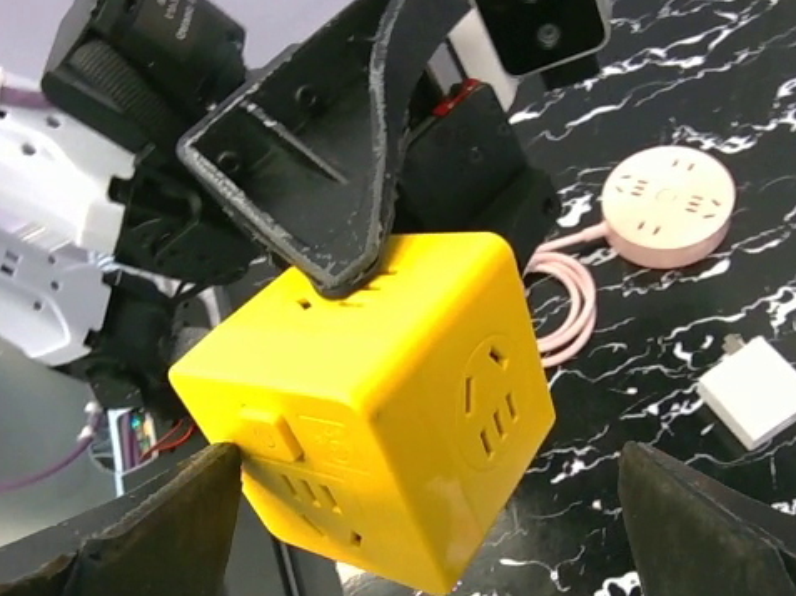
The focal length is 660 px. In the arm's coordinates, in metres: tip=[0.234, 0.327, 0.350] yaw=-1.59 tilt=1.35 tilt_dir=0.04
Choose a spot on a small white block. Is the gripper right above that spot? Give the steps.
Small white block: pixel (751, 389)
Where the gripper would land: (429, 457)
Error right in the image ≈ 0.147 m
Error up in the image ≈ 0.138 m
Image right, in the arm's axes = (cos(yaw), sin(yaw)) = (cos(-1.59), sin(-1.59)) = (-0.019, -1.000)
Image up, in the arm's axes = (-sin(yaw), cos(yaw)) = (1.000, -0.019)
Move = error right × image right + error up × image up = 0.147 × (-0.019, -1.000) + 0.138 × (1.000, -0.019) = (0.135, -0.150) m
Goal = tip + move = (0.234, 0.327) + (0.135, -0.150) = (0.369, 0.177) m
Length of the move = √(0.135² + (-0.150)²) = 0.202 m
Lined up (within 0.02 m)? 0.202 ≥ 0.02, so no
